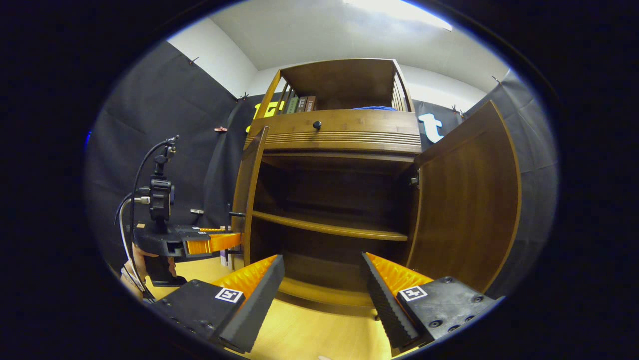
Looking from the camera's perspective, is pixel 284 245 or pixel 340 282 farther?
pixel 284 245

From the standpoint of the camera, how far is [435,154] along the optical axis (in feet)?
0.809

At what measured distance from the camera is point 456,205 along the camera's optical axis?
0.176m

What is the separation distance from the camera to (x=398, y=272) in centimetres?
9.2

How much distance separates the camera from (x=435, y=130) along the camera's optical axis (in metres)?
0.857

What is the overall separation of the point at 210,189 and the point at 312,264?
87.5 cm

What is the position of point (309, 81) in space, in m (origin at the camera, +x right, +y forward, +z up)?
(-0.060, 0.727, 0.654)

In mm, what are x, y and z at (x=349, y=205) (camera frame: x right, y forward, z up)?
(132, 720, -113)

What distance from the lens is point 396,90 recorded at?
23.47 inches

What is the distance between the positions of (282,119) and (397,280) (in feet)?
1.824

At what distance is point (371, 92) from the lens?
741 millimetres

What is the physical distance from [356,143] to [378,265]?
0.349m

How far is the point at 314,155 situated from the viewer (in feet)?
1.449

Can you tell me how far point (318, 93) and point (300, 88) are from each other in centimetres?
11.6

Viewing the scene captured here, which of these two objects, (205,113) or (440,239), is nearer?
(440,239)

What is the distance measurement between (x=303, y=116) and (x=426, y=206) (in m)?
0.448

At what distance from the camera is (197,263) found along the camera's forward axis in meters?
0.513

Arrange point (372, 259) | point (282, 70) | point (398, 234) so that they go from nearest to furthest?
point (372, 259) < point (398, 234) < point (282, 70)

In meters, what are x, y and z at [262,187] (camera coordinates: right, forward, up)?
(-0.241, 0.634, -0.017)

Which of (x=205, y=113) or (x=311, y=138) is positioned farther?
(x=205, y=113)

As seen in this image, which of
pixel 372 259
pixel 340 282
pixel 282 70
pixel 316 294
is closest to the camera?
pixel 372 259

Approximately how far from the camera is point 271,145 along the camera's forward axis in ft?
1.557

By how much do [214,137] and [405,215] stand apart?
1.326m
